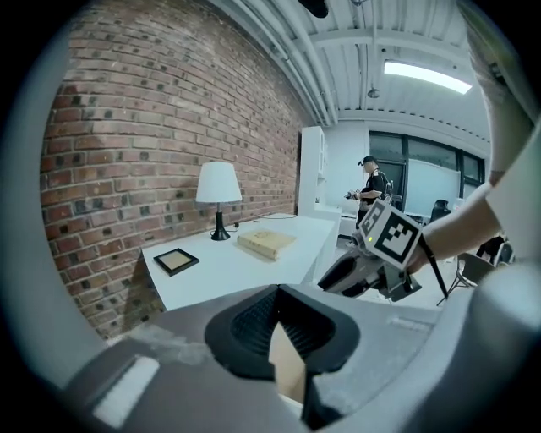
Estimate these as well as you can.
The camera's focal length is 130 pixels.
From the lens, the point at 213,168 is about 19.4 inches away.
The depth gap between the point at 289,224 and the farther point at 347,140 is 48.3 inches.
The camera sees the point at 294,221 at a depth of 40.4 inches.
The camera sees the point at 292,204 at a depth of 69.1 inches.
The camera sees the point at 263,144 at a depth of 39.9 inches.
